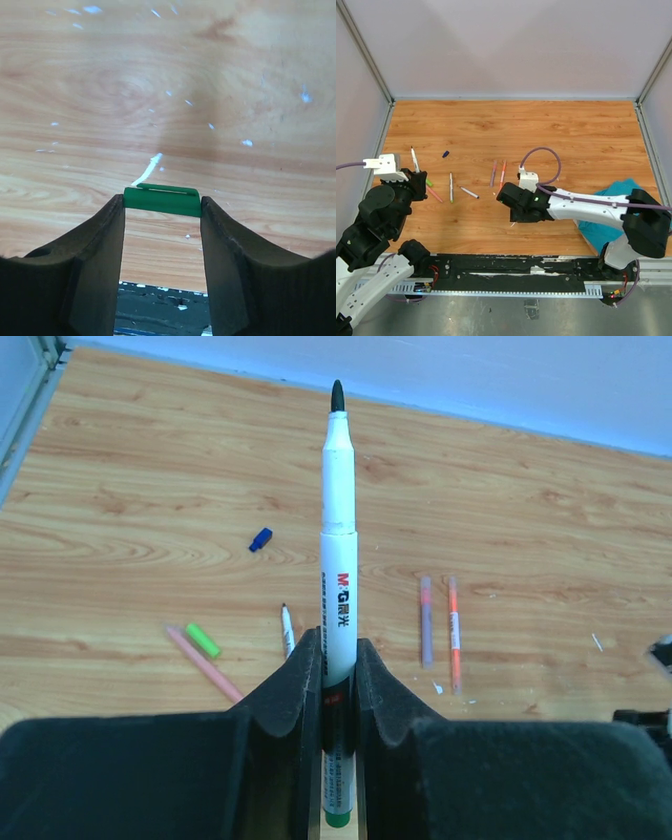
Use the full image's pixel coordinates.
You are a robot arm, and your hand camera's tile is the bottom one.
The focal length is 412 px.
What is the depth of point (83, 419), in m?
0.518
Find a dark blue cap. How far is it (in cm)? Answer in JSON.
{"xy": [259, 538], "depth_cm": 48.1}
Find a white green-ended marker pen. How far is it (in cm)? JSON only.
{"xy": [338, 525], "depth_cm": 10.3}
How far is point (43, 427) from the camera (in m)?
0.497
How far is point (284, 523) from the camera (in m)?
0.516
